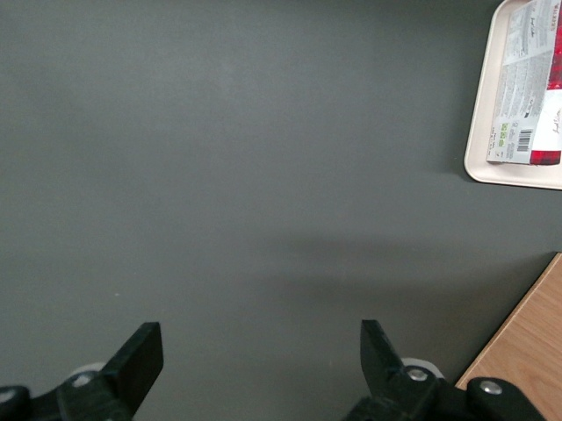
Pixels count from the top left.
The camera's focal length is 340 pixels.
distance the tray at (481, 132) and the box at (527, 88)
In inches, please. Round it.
around 3 in
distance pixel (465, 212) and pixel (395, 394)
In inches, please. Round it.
around 21 in
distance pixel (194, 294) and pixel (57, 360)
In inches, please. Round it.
around 11 in
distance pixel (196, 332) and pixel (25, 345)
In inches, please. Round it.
around 12 in
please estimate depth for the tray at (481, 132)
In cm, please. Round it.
around 53 cm
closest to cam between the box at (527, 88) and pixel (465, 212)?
the box at (527, 88)
